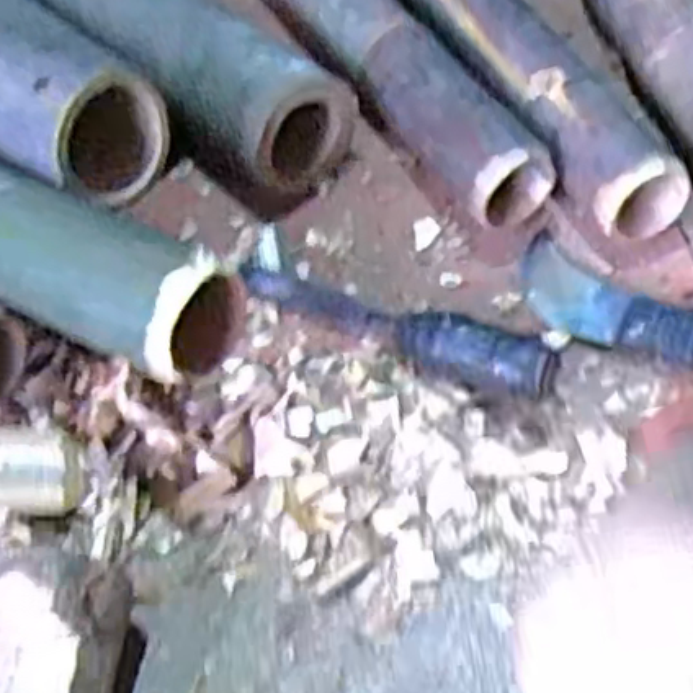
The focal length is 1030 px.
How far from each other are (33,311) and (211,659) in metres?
0.184

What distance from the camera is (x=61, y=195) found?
0.507 meters

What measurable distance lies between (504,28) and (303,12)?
5.59 inches

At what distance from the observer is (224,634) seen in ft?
1.636

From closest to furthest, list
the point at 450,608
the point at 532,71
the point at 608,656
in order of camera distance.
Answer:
the point at 608,656 < the point at 450,608 < the point at 532,71

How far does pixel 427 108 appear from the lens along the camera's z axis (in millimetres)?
604

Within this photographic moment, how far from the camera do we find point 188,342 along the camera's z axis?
0.469 meters

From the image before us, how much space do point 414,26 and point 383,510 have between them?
12.24 inches

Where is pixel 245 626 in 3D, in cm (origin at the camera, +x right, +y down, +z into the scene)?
(-4.7, 13.2, 49.9)

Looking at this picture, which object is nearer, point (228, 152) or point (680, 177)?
point (680, 177)

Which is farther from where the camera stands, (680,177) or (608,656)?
(680,177)

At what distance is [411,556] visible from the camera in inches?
19.90

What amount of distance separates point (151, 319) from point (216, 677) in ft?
0.553

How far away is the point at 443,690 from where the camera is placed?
47.2cm

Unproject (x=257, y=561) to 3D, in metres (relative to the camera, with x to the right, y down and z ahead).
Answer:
(-0.044, 0.105, 0.516)

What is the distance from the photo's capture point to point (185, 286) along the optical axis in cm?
45.9

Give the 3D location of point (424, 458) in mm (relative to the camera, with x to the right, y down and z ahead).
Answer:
(40, 57, 531)

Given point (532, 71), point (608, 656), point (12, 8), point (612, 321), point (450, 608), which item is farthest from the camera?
point (12, 8)

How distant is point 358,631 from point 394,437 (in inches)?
3.96

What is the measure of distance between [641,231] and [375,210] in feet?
0.521

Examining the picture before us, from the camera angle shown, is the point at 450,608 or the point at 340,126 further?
the point at 340,126

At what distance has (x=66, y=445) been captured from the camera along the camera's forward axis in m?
0.538

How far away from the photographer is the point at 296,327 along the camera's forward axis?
58.0 centimetres
